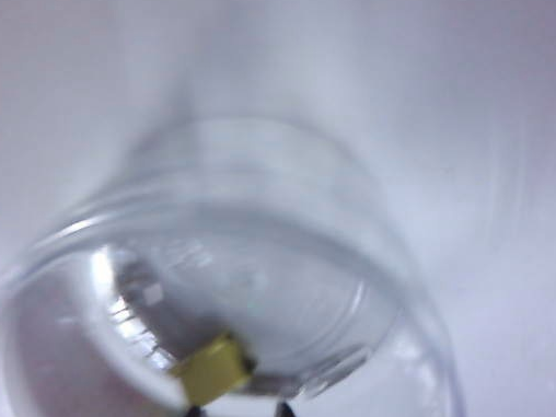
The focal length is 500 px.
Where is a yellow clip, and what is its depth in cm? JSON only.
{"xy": [218, 368], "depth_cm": 16.1}
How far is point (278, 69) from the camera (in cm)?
12.7
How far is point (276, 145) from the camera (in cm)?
13.6
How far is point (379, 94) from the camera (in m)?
0.129
